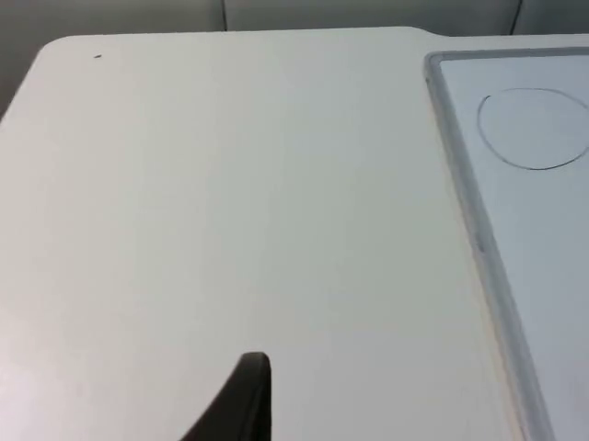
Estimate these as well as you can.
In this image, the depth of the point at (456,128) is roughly 60 centimeters.
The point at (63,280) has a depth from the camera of 48 centimeters.
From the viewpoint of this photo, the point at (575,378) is 41 centimeters away.
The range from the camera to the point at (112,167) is 57 centimeters.
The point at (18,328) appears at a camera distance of 45 centimeters.
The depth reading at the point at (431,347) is 43 centimeters.
